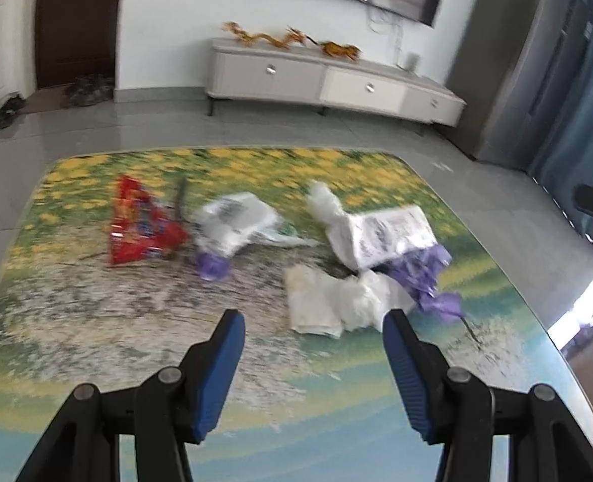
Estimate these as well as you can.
- The purple wrapper at (x=429, y=287) and the flower-print cover at (x=118, y=347): distance, in cm? Just the number.
= 27.5
- The red snack bag at (x=138, y=222) and the white carton at (x=383, y=234): distance, in cm? Just the number.
= 24.0
- The white wrapper at (x=233, y=222) and the spot at (x=51, y=225): distance, in cm? Just the number.
= 23.2
